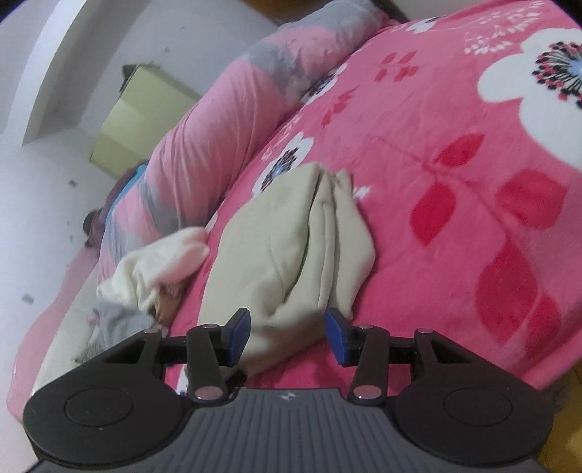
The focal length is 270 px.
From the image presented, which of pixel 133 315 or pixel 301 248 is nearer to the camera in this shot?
pixel 301 248

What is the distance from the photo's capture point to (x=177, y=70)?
2.137 m

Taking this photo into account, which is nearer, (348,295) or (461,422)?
(461,422)

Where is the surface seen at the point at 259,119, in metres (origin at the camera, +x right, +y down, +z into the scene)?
(-0.102, -0.423, 0.817)

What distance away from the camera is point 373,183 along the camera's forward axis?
28.2 centimetres

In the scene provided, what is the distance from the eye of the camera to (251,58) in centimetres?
76.6

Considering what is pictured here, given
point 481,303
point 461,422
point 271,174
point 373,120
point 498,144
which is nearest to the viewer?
point 461,422

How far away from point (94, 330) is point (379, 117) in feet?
4.996

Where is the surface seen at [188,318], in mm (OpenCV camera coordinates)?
(-231, 158, 573)

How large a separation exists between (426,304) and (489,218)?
0.229 feet

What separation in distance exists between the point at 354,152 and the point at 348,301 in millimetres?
250

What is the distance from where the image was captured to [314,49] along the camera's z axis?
2.496ft

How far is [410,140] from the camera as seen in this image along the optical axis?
0.871 feet

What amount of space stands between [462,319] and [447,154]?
150mm

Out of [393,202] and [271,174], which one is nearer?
[393,202]

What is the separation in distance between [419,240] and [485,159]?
87mm

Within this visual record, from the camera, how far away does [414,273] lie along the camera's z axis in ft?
0.562

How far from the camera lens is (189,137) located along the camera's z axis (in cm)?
80.3

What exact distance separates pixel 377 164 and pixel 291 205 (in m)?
0.116

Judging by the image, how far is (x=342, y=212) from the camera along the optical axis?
0.250 metres

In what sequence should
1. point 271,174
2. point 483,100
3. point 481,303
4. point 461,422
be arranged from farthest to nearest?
point 271,174, point 483,100, point 481,303, point 461,422

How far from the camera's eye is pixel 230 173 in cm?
90.6

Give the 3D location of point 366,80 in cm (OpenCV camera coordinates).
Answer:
(16.9, -37.5, 50.7)
